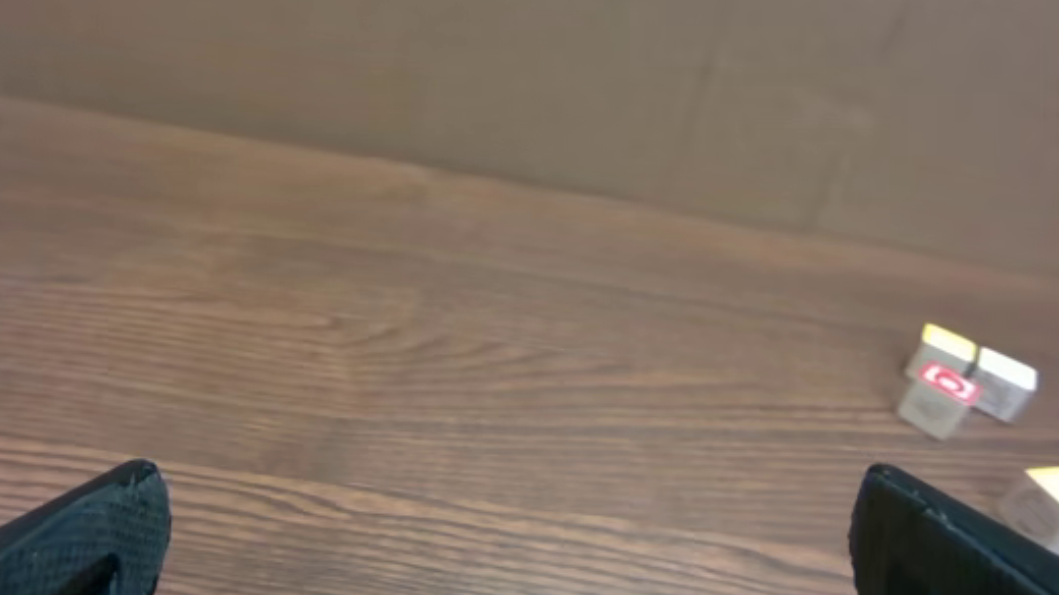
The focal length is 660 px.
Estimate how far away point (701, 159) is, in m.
0.610
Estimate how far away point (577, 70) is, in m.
0.577
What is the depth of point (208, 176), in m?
0.524
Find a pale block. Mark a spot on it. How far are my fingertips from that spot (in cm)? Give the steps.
Where the fingertips would meet: pixel (494, 499), depth ~ 9.5 cm
Pale block: pixel (1002, 375), depth ~ 41.4 cm
Forward = object depth - fingertip depth = 41.4 - 9.5 = 31.9 cm
Right of the fingertips ~ 31.9 cm
Down from the fingertips ~ 3.7 cm
Straight-line distance = sqrt(forward**2 + right**2 + down**2) = sqrt(31.9**2 + 31.9**2 + 3.7**2) = 45.3 cm
